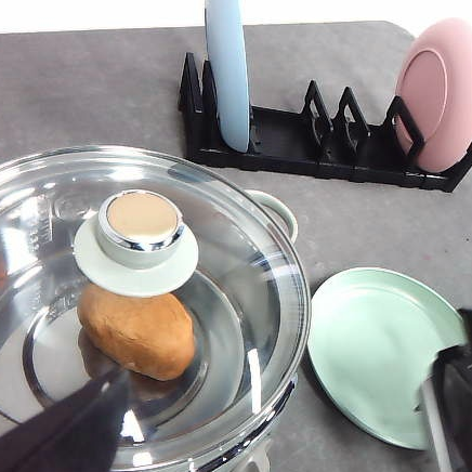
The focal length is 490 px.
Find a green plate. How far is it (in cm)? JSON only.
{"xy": [384, 346], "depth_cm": 53.2}
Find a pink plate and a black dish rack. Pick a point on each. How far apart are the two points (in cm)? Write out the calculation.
Pink plate: pixel (437, 91), depth ≈ 65.3 cm
Black dish rack: pixel (312, 140), depth ≈ 70.5 cm
Gap across the image ≈ 17.2 cm
Depth gap = 70.5 - 65.3 = 5.2 cm
Total distance = √(gap across the image² + depth gap²) = √(17.2² + 5.2²) = 18.0 cm
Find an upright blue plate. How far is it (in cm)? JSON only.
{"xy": [226, 75], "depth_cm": 50.9}
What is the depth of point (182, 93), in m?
0.671
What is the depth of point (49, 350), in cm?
38.1
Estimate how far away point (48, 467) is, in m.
0.088
